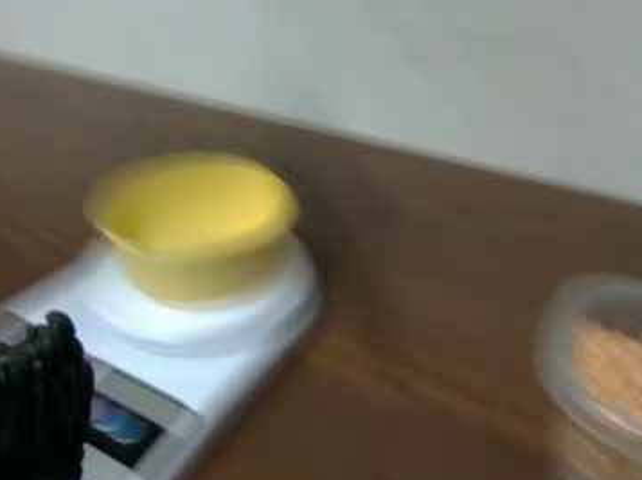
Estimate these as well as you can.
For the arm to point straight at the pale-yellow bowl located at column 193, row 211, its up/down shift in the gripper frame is 13.5 cm down.
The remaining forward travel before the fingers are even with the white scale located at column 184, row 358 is 18.3 cm.
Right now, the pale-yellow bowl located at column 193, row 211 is 34.5 cm from the gripper tips.
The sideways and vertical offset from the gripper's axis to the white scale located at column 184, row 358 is 10.4 cm left and 17.0 cm down.
